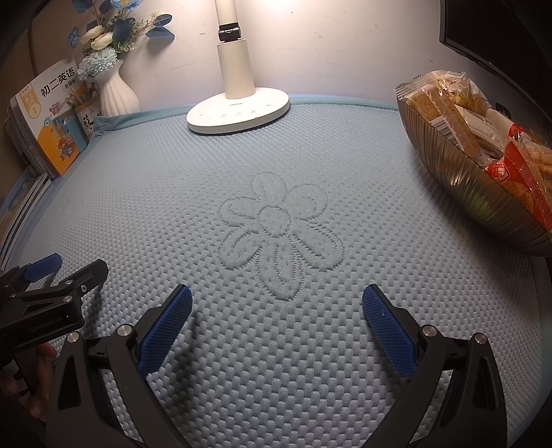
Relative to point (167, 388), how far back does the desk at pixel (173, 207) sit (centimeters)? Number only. 8.8
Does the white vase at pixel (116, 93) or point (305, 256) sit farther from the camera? white vase at pixel (116, 93)
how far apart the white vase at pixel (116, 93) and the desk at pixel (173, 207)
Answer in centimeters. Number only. 36.8
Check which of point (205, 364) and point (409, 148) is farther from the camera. point (409, 148)
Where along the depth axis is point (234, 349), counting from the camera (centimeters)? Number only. 10.2
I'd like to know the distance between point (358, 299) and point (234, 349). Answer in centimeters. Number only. 7.6
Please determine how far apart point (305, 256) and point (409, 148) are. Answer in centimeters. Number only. 18.8
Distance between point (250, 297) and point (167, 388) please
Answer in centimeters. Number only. 8.0
